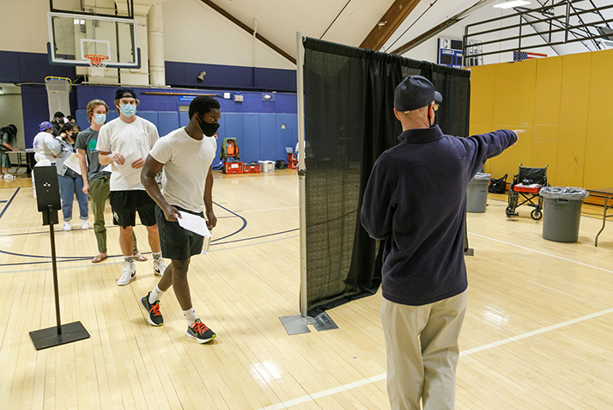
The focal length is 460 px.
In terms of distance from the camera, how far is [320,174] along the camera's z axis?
3906 millimetres

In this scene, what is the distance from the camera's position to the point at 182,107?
50.5ft

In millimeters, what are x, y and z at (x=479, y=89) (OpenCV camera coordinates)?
(4605, -3062, 12297)

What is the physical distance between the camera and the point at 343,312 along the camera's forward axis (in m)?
4.13

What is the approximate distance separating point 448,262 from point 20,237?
6.76 metres

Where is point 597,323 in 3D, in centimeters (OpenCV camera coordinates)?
(242, 98, 384)

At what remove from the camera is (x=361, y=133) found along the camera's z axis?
430 centimetres

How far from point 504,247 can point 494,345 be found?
10.4 feet

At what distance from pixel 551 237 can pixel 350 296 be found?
3859mm

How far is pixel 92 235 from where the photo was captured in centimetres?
698

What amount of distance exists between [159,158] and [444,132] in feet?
10.9

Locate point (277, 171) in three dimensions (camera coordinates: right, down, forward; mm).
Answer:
(-1034, -1204, 16609)

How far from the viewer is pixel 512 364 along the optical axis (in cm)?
317

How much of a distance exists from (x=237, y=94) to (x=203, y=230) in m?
13.9

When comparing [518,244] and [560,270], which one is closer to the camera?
[560,270]

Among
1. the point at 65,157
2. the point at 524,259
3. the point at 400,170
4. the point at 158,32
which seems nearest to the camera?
the point at 400,170

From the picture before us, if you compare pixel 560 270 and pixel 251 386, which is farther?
pixel 560 270

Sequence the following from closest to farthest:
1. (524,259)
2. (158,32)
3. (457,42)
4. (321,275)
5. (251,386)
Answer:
(251,386), (321,275), (524,259), (158,32), (457,42)

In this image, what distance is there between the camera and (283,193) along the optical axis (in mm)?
11344

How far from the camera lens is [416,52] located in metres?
19.2

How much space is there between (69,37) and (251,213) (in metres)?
7.54

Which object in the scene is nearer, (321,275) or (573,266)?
(321,275)

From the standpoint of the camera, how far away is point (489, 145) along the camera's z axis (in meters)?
2.16
